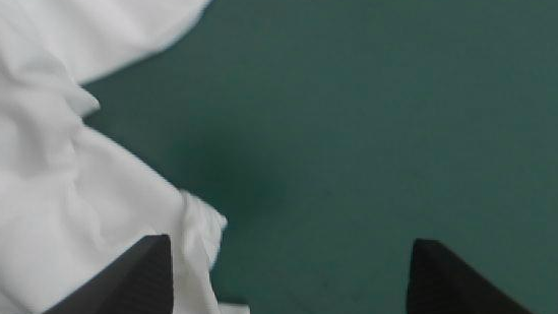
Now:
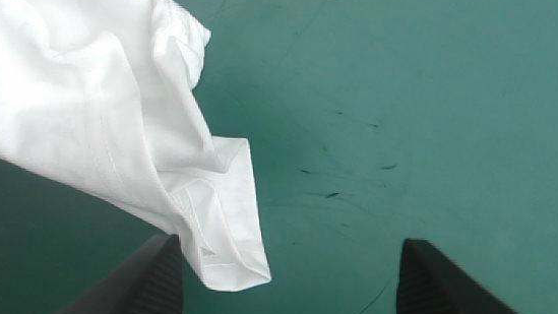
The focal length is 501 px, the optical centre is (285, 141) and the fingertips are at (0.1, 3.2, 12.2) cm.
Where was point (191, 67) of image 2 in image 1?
[211, 255]
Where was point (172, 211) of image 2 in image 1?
out of view
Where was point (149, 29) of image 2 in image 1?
[181, 228]
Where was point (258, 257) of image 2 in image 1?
out of view
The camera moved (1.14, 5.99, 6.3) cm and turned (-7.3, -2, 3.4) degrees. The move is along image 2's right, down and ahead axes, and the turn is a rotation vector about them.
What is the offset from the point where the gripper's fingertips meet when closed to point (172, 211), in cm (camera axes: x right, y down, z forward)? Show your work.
Match in image 1: out of view, so can't triangulate
Depth by eye ~ 21.3 cm
Right of the camera = (x - centre x) * depth / focal length = (172 - 285) * 21.3 / 501 = -4.8 cm
Down from the camera = (y - centre y) * depth / focal length = (211 - 141) * 21.3 / 501 = 3.0 cm
From the fingertips = (right, down, depth) - fingertips = (-4.8, 3.0, 21.3) - (0.1, 3.2, 12.2) = (-4.9, -0.2, 9.1) cm
Between the fingers? no
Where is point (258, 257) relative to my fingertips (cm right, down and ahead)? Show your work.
Match in image 1: out of view, so can't triangulate
Depth by eye ~ 25.3 cm
Right of the camera = (x - centre x) * depth / focal length = (258 - 285) * 25.3 / 501 = -1.4 cm
Down from the camera = (y - centre y) * depth / focal length = (257 - 141) * 25.3 / 501 = 5.9 cm
From the fingertips = (right, down, depth) - fingertips = (-1.4, 5.9, 25.3) - (0.1, 3.2, 12.2) = (-1.5, 2.7, 13.1) cm
Between the fingers? no
